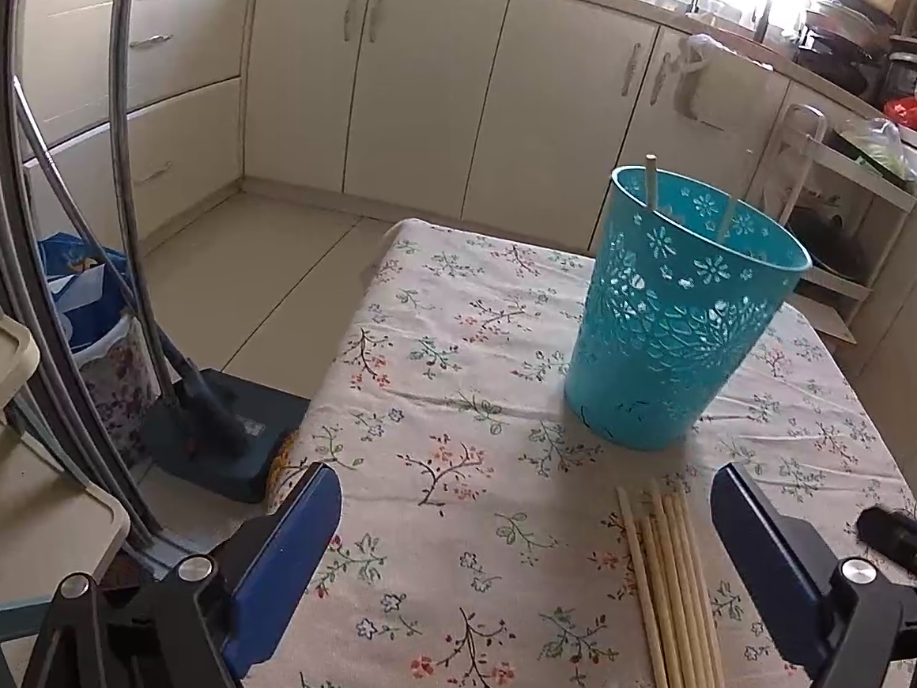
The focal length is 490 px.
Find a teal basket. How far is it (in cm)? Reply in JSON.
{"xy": [677, 307], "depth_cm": 25.2}
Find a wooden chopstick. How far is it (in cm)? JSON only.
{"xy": [647, 528], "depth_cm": 26.7}
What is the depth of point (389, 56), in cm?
109.9
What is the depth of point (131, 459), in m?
0.578
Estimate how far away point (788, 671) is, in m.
0.196
